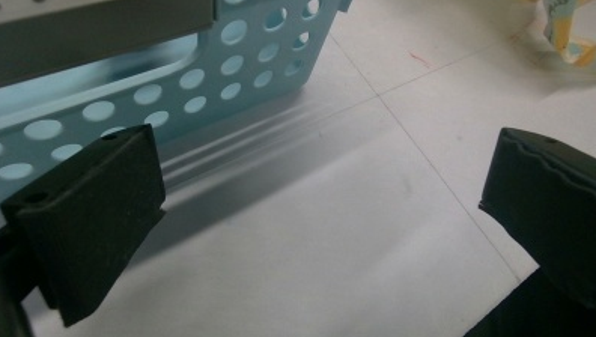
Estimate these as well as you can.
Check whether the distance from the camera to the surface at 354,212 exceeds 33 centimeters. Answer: no
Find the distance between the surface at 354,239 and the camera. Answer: 13.5 centimeters
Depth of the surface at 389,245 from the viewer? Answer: 13.7 centimeters
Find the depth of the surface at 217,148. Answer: 14.2 centimeters
